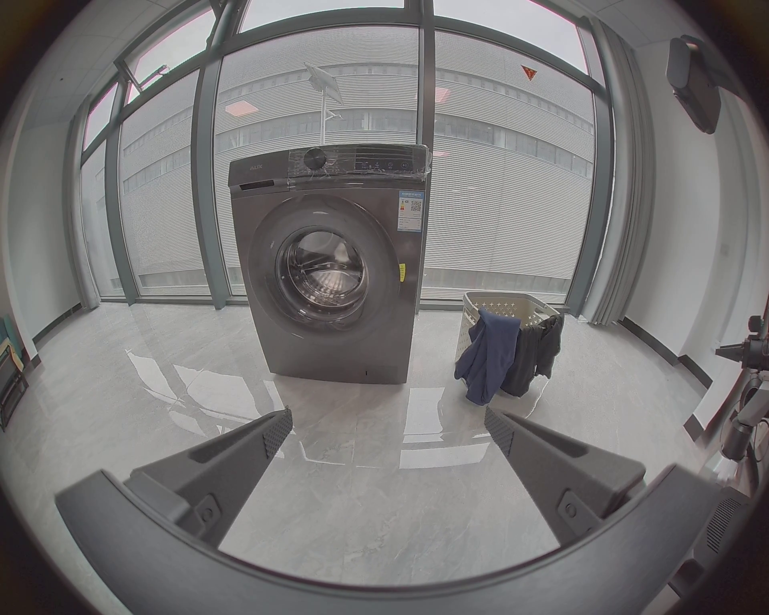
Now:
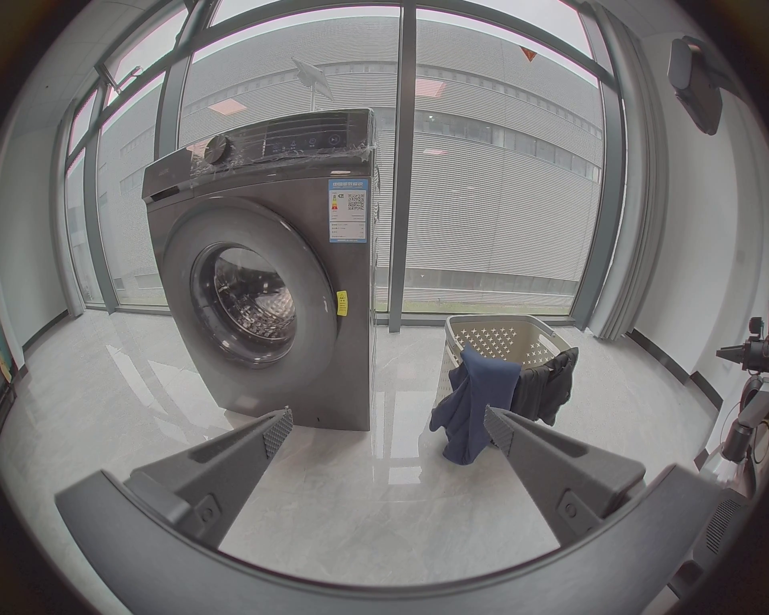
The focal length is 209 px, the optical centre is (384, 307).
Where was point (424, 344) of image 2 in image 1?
[441, 323]
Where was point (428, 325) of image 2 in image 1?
[442, 309]
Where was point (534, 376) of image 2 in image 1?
[531, 330]
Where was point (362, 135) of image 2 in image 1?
[422, 164]
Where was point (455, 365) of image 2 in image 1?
[473, 323]
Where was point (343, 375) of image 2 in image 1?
[394, 330]
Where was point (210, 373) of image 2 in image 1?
[272, 338]
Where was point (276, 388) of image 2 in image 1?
[340, 342]
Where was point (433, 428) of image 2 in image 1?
[457, 376]
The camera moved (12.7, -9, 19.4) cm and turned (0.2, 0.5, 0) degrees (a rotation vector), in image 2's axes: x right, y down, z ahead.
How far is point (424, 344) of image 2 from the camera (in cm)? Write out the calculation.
Match in image 1: (441, 323)
Lens distortion: small
Without the rotation = (441, 323) rotated by (-0.2, -0.5, 0) degrees = (439, 324)
Disparity in y = 324 - 344 = -20 px
Pixels from centre = 324 - 307 = 17 px
Depth = (focal length * move down - pixels from centre * move ahead) / disparity = (209 * (-9) - 17 * 19.4) / (-20) = (-1881 - 329.8) / (-20) = -2210.8 / (-20) = 110.5 cm
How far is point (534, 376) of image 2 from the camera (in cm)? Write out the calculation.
Match in image 1: (531, 330)
Lens distortion: too large to triangulate
Depth ≈ 43.9 cm
